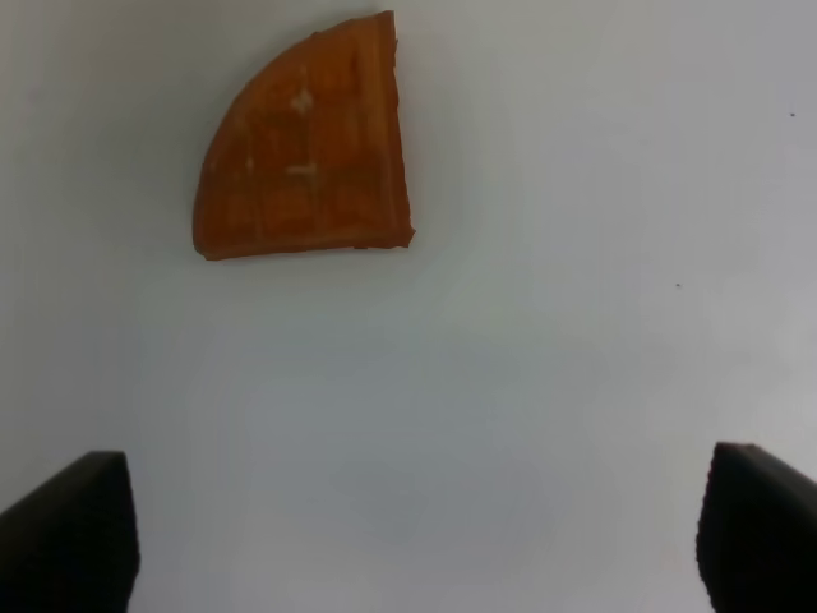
Test: the bakery width greater than 10 centimetres? (yes/no)
=> No
Could you estimate how far the bakery is from the camera?
=> 28.4 centimetres
